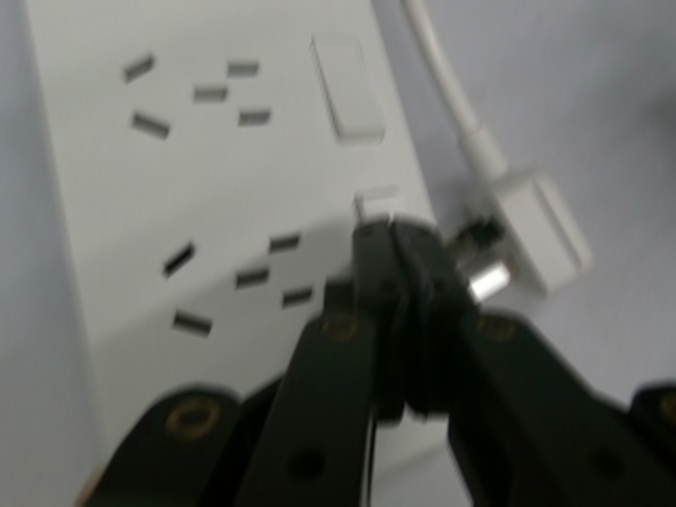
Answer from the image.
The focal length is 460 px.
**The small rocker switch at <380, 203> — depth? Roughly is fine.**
115 mm

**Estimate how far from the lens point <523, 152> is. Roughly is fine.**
175 mm

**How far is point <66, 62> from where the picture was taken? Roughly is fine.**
99 mm

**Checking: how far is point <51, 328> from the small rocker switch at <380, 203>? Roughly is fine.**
83 mm

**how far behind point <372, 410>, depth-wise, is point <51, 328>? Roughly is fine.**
48 mm

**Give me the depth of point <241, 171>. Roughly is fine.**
105 mm

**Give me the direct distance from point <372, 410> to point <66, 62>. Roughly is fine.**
95 mm

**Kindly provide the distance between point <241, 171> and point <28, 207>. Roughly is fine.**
53 mm

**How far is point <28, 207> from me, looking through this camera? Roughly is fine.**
112 mm

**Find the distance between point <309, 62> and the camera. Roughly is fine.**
117 mm

